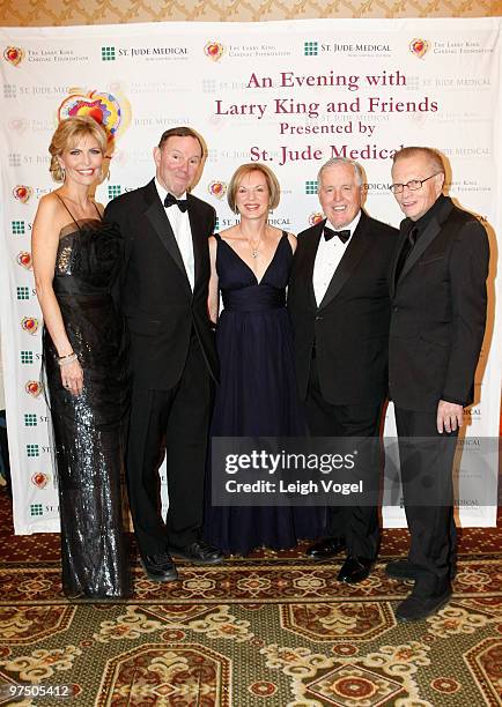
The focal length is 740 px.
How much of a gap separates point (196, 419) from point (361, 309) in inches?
33.5

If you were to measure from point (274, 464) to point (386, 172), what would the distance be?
151 cm

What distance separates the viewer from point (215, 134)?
141 inches

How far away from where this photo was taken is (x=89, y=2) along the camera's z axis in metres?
3.66

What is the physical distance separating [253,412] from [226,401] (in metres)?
0.13

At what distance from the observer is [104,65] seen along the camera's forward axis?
11.6 feet

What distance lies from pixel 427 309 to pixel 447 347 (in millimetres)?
152

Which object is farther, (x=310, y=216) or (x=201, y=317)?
(x=310, y=216)

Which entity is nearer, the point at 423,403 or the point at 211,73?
the point at 423,403

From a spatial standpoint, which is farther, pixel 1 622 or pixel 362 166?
pixel 362 166

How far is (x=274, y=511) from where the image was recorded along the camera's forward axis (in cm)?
338

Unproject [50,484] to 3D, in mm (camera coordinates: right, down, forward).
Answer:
(-1029, 673, 3807)

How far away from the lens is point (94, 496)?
9.36 ft

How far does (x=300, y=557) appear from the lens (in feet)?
10.9

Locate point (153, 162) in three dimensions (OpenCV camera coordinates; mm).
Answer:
(-475, -931, 3611)

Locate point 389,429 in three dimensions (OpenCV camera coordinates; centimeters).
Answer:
(71, 39, 382)

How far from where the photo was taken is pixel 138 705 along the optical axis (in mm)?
2240

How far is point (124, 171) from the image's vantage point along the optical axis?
3615mm

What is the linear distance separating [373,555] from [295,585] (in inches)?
14.0

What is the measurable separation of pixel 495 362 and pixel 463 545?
914mm

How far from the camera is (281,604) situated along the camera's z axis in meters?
2.87
